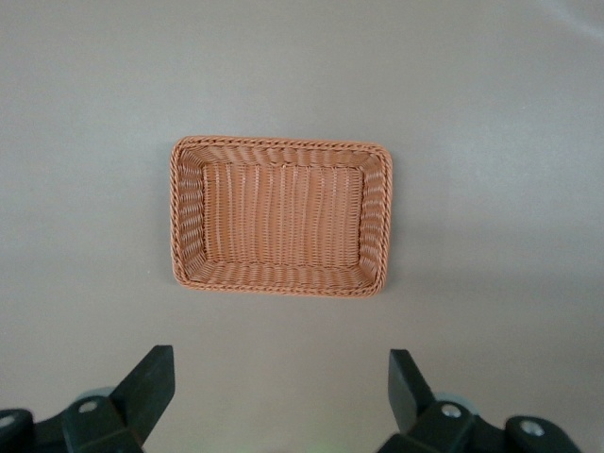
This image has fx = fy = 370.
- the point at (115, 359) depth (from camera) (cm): 67.7
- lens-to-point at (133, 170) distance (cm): 63.0
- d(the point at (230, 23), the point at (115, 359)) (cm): 63.0
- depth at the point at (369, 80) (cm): 60.6
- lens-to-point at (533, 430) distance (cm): 9.3
